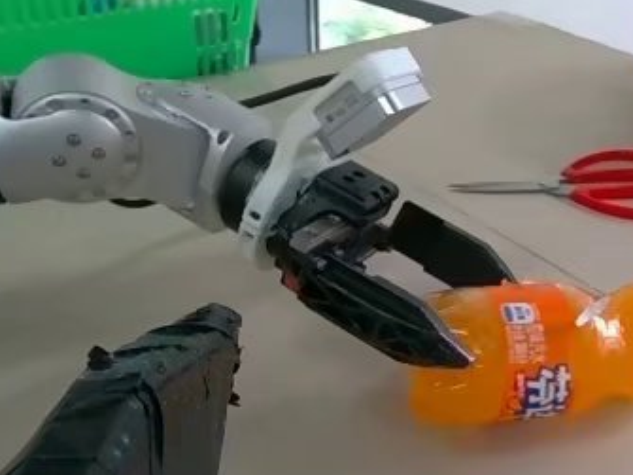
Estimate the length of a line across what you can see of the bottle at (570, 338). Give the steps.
Actual span ≈ 5.6 cm
Edges: (565, 284), (578, 414)
Apparent span = sqrt((578 - 565)^2 + (414 - 284)^2) = 131 px
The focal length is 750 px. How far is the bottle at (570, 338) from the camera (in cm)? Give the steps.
Depth = focal length * actual span / apparent span = 750 * 5.6 / 131 = 32.1 cm
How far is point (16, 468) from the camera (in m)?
0.062
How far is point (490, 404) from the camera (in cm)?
30.6
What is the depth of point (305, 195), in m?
0.324
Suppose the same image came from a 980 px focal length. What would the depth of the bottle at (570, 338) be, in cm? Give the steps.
Depth = focal length * actual span / apparent span = 980 * 5.6 / 131 = 41.9 cm
